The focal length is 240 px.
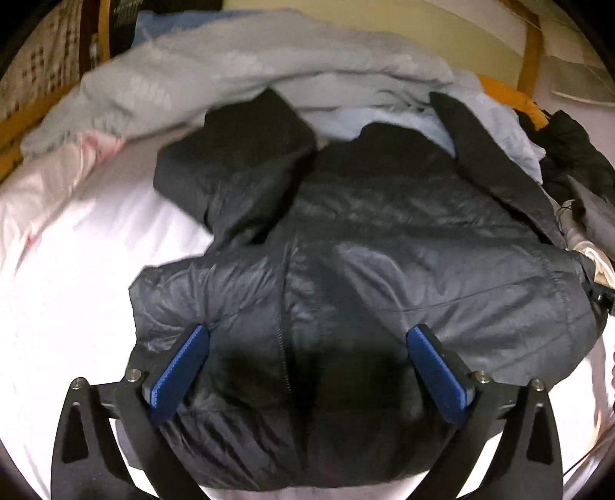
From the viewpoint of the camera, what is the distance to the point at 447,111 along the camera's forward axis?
327 mm

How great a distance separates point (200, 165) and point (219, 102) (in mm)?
309

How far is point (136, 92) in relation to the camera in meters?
0.315

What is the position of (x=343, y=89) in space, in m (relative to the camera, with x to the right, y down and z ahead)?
(0.078, -0.353, 0.404)

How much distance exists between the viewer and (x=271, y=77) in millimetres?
372

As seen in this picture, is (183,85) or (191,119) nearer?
(183,85)

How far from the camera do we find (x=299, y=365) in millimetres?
114

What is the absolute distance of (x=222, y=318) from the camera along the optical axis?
0.425 ft

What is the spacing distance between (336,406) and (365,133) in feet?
1.212

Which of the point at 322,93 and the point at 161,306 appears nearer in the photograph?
the point at 161,306

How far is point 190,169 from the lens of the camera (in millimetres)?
191

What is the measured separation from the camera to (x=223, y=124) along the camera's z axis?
10.32 inches

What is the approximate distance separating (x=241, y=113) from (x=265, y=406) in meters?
0.340

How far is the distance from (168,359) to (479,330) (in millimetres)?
179

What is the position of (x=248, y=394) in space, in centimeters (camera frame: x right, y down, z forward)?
(-2.9, 6.9, 10.2)

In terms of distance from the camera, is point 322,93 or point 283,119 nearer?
point 283,119

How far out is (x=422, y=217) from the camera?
0.705ft
